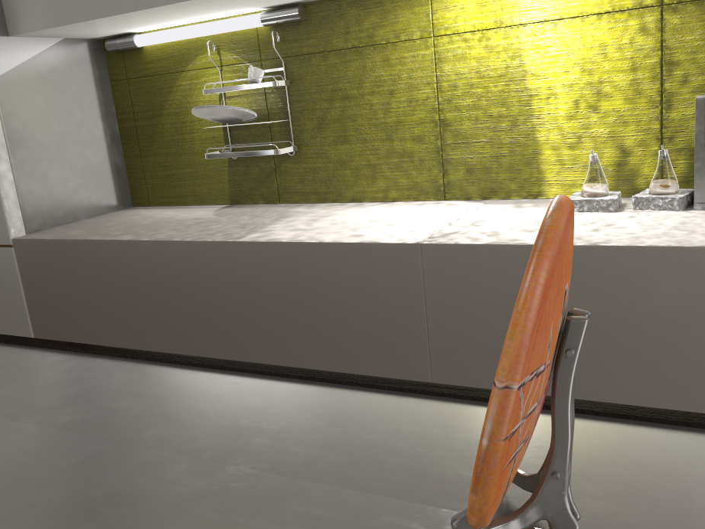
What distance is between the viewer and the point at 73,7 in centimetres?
175

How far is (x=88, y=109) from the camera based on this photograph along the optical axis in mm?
2133

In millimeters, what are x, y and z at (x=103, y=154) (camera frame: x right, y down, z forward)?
(-801, -355, 2190)

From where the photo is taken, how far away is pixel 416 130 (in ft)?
5.79

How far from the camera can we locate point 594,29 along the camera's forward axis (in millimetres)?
1506

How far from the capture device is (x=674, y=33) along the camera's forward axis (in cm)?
144

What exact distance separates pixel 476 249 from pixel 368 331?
31 centimetres

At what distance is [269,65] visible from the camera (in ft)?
6.28

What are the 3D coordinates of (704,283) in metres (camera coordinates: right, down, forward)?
(0.58, 0.03, 1.11)

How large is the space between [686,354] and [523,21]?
85cm

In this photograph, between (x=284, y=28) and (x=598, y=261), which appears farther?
(x=284, y=28)

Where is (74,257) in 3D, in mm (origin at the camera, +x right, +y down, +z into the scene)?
(-738, -19, 1812)

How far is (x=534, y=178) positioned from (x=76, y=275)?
122cm

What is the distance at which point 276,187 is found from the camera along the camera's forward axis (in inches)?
79.3

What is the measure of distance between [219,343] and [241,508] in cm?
123

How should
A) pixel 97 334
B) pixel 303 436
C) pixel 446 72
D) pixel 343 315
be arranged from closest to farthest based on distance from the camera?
pixel 303 436
pixel 343 315
pixel 446 72
pixel 97 334

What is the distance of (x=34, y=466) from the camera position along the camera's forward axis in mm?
529

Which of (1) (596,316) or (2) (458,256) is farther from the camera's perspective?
(2) (458,256)

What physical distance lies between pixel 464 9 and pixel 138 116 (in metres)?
1.12

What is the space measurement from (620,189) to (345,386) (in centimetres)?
118

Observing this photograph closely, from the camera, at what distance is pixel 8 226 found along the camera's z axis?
6.25 ft

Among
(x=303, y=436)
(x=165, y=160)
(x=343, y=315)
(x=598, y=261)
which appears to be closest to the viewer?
(x=303, y=436)

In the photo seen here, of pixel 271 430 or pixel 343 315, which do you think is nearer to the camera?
pixel 271 430
